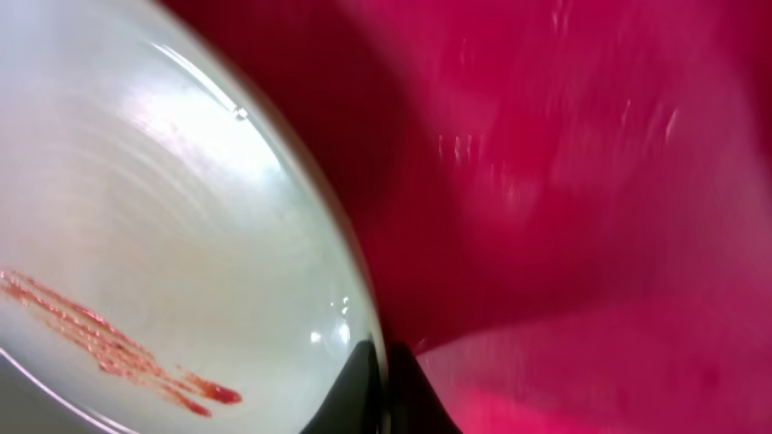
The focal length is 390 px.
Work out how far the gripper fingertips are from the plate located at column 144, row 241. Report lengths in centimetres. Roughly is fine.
approximately 7 centimetres
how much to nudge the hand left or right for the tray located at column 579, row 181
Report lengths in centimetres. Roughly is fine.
right: 4 centimetres
